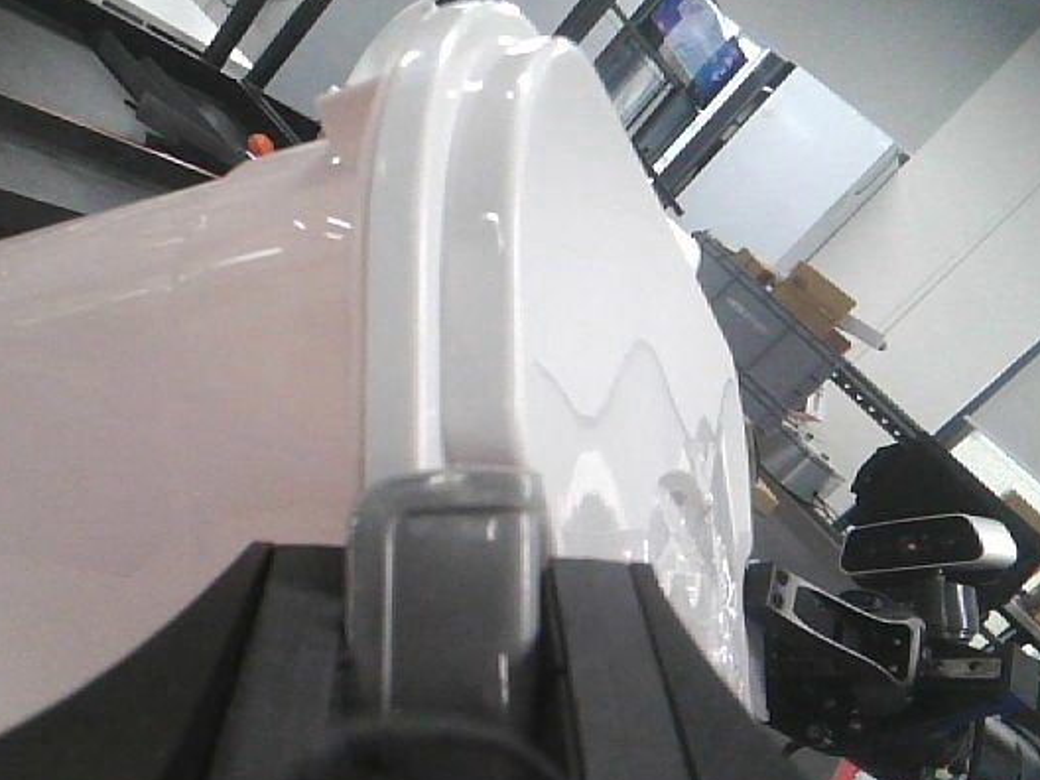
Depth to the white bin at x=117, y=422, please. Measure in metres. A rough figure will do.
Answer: 0.15 metres.
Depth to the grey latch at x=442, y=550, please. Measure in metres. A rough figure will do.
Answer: 0.10 metres.
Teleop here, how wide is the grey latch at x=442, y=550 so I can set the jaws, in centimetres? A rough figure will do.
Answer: About 2 centimetres.
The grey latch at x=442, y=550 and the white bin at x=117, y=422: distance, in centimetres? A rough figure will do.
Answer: I'd say 8 centimetres.
